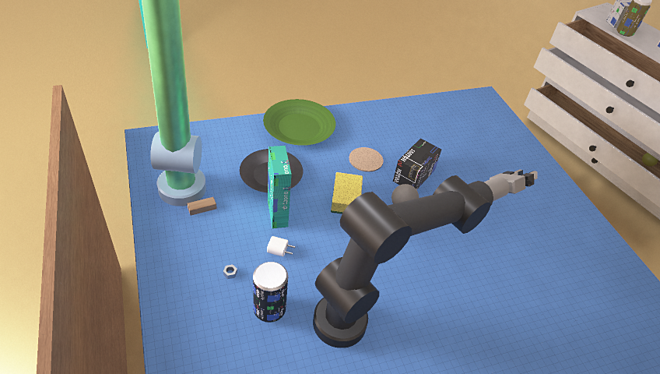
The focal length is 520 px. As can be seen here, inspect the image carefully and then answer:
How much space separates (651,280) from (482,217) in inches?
18.86

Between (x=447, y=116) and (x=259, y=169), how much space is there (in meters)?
0.612

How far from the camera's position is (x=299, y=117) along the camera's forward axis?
59.29 inches

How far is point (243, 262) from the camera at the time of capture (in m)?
1.144

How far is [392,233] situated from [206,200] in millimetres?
565

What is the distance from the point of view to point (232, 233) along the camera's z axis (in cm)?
119.7

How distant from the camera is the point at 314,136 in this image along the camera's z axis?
4.767 ft

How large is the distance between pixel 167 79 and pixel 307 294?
52.0 centimetres

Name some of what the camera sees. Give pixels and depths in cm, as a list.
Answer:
- box (279, 186): 112.0 cm
- ball (404, 193): 125.2 cm
- plate (299, 121): 149.1 cm
- sponge (345, 191): 127.0 cm

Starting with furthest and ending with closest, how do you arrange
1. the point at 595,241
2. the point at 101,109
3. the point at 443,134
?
1. the point at 101,109
2. the point at 443,134
3. the point at 595,241

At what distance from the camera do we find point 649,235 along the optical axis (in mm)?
2179

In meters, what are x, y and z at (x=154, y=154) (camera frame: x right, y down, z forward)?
(-0.383, -0.070, 1.144)

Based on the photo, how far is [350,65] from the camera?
2845 mm

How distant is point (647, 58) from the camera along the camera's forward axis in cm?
216.6

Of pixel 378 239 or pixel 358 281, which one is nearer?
pixel 378 239

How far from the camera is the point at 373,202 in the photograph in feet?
2.836

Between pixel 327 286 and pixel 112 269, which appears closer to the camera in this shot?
pixel 327 286

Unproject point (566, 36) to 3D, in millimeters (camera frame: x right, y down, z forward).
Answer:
(992, -630, 2194)
